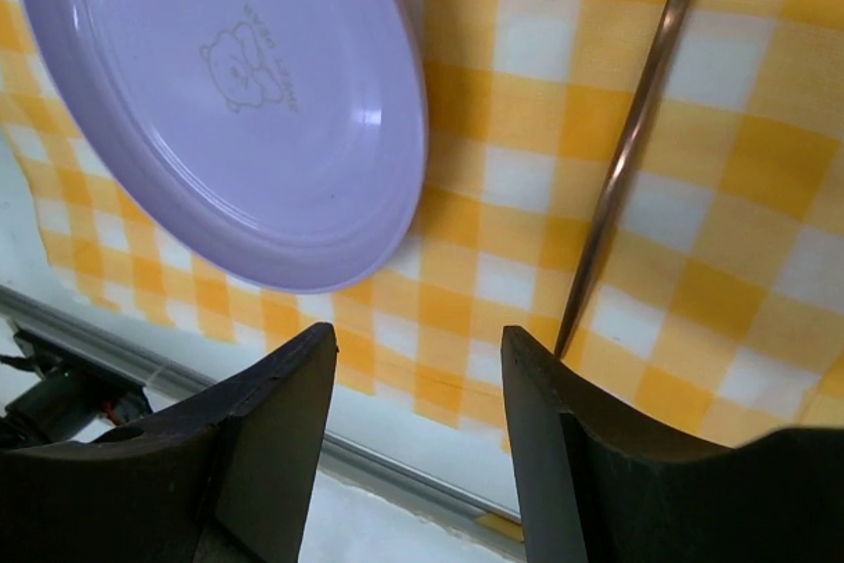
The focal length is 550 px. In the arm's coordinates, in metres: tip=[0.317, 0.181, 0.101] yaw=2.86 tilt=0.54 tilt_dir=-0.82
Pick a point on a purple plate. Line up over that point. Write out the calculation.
Purple plate: at (239, 75)
Where the gripper would land: (520, 209)
Offset right in the image ≈ -0.130 m
Offset up in the image ≈ 0.035 m
Image right, in the arm's axes = (cos(yaw), sin(yaw)) = (cos(2.86), sin(2.86)) = (-0.961, 0.278)
Image up, in the arm's axes = (-sin(yaw), cos(yaw)) = (-0.278, -0.961)
Move = offset right × image right + offset up × image up = -0.130 × (-0.961, 0.278) + 0.035 × (-0.278, -0.961) = (0.115, -0.070) m
Target = tip + move = (0.317, 0.181) + (0.115, -0.070) = (0.432, 0.111) m
Length of the move = √(0.115² + (-0.070)²) = 0.135 m
Already lined up (within 0.02 m)? 0.135 ≥ 0.02, so no
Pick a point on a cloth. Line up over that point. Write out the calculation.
Cloth: at (725, 325)
Where the gripper would land: (520, 209)
Offset right in the image ≈ 0.079 m
Offset up in the image ≈ -0.024 m
Image right, in the arm's axes = (cos(yaw), sin(yaw)) = (cos(2.86), sin(2.86)) = (-0.961, 0.278)
Image up, in the arm's axes = (-sin(yaw), cos(yaw)) = (-0.278, -0.961)
Move = offset right × image right + offset up × image up = 0.079 × (-0.961, 0.278) + (-0.024) × (-0.278, -0.961) = (-0.069, 0.045) m
Target = tip + move = (0.317, 0.181) + (-0.069, 0.045) = (0.248, 0.226) m
Length of the move = √((-0.069)² + 0.045²) = 0.082 m
Already lined up (within 0.02 m)? 0.082 ≥ 0.02, so no
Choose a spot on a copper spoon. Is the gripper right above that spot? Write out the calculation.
Copper spoon: at (634, 135)
Where the gripper would land: (520, 209)
Offset right in the image ≈ 0.035 m
Offset up in the image ≈ 0.036 m
Image right, in the arm's axes = (cos(yaw), sin(yaw)) = (cos(2.86), sin(2.86)) = (-0.961, 0.278)
Image up, in the arm's axes = (-sin(yaw), cos(yaw)) = (-0.278, -0.961)
Move = offset right × image right + offset up × image up = 0.035 × (-0.961, 0.278) + 0.036 × (-0.278, -0.961) = (-0.044, -0.025) m
Target = tip + move = (0.317, 0.181) + (-0.044, -0.025) = (0.273, 0.156) m
Length of the move = √((-0.044)² + (-0.025)²) = 0.051 m
Lined up (within 0.02 m)? 0.051 ≥ 0.02, so no
